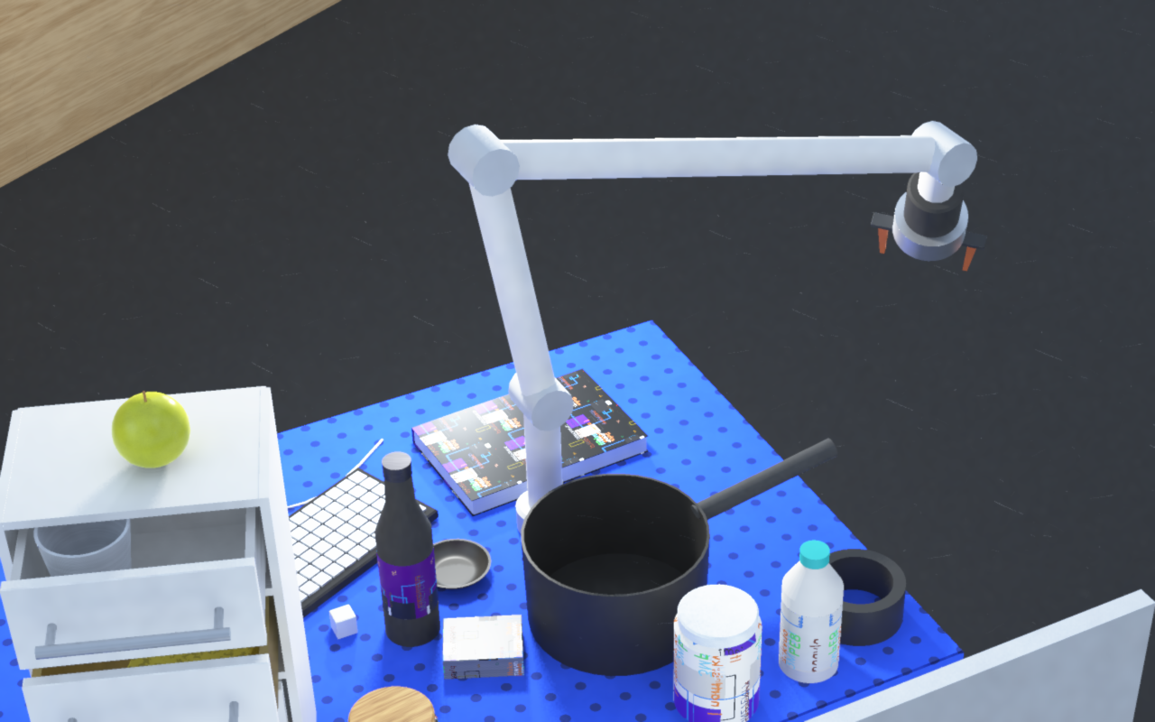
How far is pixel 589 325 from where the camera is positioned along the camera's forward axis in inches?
154.07

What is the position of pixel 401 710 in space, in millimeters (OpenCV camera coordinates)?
(-165, 327, 1867)

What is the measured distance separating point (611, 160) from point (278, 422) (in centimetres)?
179.2

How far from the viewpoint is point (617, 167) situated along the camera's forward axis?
2.022 metres

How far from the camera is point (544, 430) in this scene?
2196mm

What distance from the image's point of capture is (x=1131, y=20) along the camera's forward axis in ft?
16.186

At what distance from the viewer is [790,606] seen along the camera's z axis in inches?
80.18

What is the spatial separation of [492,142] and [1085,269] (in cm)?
234.0

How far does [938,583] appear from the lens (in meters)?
3.281

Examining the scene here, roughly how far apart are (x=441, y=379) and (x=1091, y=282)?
1315 mm

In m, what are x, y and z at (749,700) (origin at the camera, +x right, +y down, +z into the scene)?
(0.174, 0.343, 2.021)

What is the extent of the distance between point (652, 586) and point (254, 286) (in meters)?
2.031

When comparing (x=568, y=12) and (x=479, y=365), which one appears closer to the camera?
(x=479, y=365)

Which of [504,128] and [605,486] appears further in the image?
[504,128]

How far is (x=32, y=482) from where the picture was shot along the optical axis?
1.725m

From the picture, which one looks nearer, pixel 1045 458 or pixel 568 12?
pixel 1045 458

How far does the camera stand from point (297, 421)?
3.685 m
